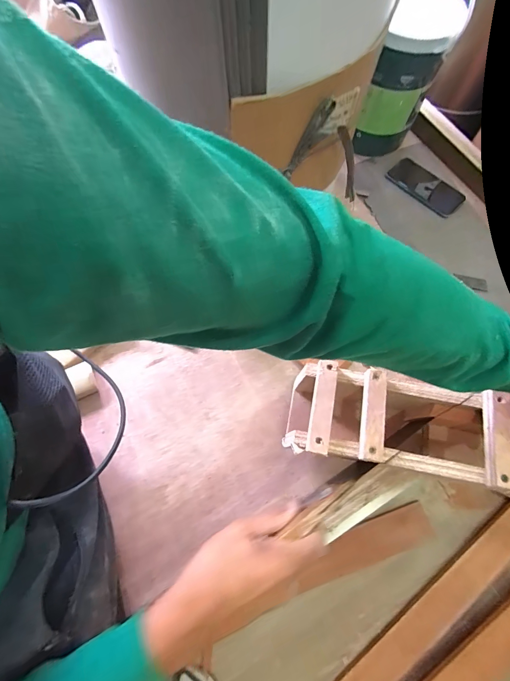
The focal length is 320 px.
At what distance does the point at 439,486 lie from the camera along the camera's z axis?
808 mm

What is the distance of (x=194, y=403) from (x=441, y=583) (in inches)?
27.09

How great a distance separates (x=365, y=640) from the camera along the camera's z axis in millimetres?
696

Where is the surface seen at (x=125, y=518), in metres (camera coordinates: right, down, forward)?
(-0.192, 0.263, 0.472)

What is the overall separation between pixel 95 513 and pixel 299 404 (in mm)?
287

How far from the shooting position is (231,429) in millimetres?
512

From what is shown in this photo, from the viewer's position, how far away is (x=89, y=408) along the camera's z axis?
1.720 feet

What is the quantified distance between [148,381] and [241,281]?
0.44 metres

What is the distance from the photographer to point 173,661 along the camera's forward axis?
0.26m

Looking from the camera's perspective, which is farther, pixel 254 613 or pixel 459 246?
pixel 459 246

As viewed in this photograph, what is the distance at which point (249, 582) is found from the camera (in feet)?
0.94

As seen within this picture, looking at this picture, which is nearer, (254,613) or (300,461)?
(254,613)

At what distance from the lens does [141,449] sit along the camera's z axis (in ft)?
1.65

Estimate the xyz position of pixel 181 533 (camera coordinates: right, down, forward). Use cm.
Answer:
(-10.6, 27.9, 46.3)

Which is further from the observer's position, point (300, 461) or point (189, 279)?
point (300, 461)

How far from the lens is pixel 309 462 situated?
0.50m

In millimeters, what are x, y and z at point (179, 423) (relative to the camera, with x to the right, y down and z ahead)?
(-121, 134, 515)

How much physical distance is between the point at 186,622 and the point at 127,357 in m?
0.38

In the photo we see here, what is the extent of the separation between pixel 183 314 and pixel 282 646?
35.41 inches

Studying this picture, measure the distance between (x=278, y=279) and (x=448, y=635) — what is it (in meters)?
0.93

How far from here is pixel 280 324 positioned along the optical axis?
0.19m

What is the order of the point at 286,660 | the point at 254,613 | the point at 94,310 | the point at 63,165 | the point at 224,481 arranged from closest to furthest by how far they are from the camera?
the point at 63,165, the point at 94,310, the point at 254,613, the point at 224,481, the point at 286,660

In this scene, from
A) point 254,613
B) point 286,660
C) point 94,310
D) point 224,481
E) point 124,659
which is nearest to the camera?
point 94,310
